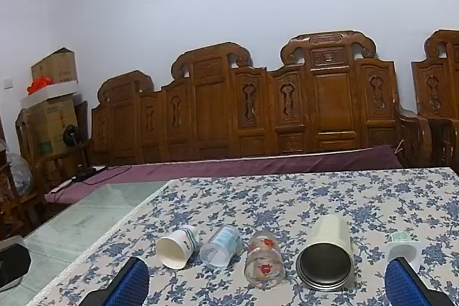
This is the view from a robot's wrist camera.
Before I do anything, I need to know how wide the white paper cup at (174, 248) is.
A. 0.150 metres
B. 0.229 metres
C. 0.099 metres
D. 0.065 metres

D.

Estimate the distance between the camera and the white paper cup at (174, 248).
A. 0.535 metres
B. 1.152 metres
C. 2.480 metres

A.

